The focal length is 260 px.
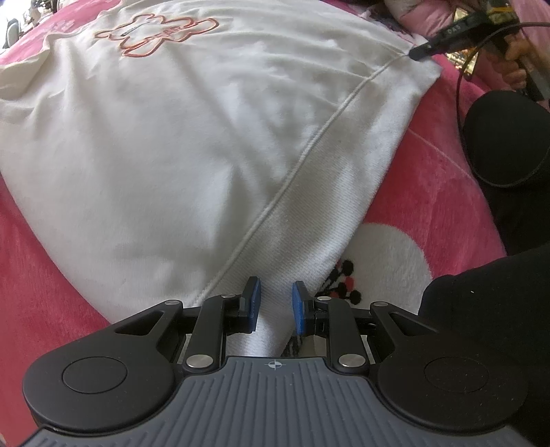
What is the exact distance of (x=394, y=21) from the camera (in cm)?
37.2

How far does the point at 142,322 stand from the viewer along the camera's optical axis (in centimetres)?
7.6

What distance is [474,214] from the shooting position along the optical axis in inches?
8.62

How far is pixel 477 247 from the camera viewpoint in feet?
0.67

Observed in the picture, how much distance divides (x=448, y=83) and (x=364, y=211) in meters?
0.34

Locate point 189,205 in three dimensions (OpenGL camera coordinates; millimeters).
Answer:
(-54, 13, -155)

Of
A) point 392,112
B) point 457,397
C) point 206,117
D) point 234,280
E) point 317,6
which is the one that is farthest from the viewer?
point 317,6

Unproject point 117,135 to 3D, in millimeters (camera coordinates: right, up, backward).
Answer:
(-125, 71, -166)

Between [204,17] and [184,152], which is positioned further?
[204,17]

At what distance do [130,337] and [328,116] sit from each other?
0.21 meters

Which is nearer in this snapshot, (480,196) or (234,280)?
(234,280)

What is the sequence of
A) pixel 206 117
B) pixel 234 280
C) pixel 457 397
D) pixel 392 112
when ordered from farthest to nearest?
pixel 392 112 > pixel 206 117 > pixel 234 280 > pixel 457 397

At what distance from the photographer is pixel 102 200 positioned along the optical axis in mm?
142

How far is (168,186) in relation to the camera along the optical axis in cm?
15.8

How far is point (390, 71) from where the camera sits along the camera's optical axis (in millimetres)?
244

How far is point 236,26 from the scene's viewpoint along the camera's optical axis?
0.24 metres

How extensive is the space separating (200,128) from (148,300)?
12.6cm

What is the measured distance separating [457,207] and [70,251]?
33.3cm

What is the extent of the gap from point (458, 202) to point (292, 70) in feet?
0.70

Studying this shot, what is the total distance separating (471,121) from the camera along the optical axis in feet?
0.83

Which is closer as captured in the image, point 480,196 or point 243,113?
point 243,113

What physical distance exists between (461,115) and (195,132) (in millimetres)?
361

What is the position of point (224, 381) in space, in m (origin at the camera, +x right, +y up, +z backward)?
(-0.013, -0.037, -0.054)
